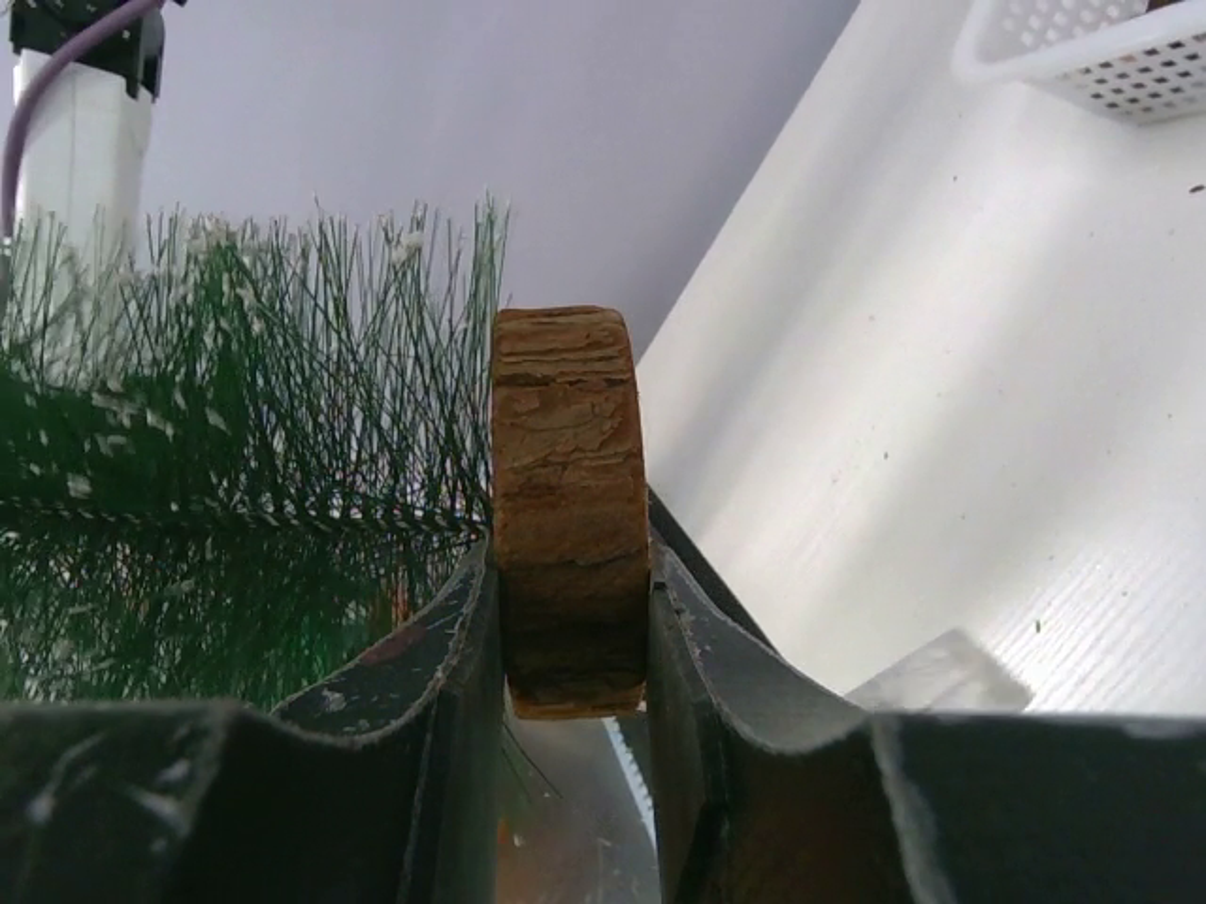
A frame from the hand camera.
(1) Which direction, right or left, would a robot push the round wooden disc to get it to the basket at <1127, 64>?
Solution: Right
(2) Can you tell me if the round wooden disc is too wide for a gripper that opens to 1 cm?
Solution: Yes
(3) In the image, going from the round wooden disc to the basket at <1127, 64>, is the direction up or down?
Solution: Up
(4) Hey, can you tell me whether the round wooden disc is closer to the camera or farther from it than the basket at <1127, 64>?
Solution: Closer
